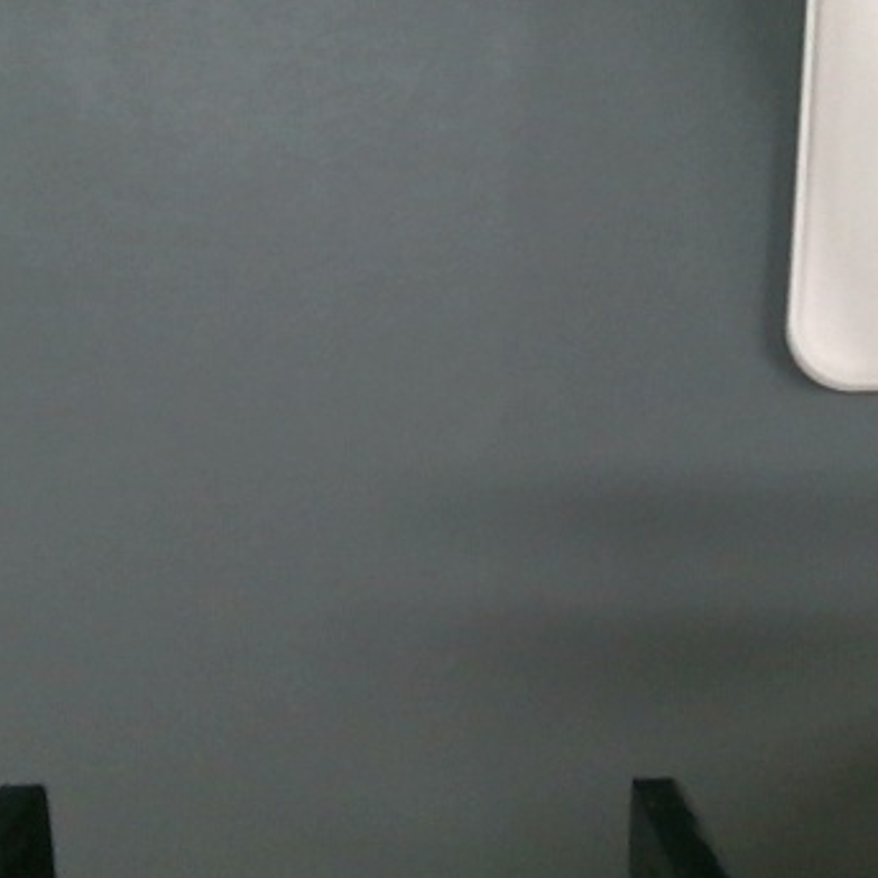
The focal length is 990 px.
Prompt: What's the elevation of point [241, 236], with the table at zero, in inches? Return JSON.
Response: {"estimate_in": 0.0}

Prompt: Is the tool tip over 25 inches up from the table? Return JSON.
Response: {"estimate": false}

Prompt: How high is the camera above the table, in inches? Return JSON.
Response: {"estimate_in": 20.3}

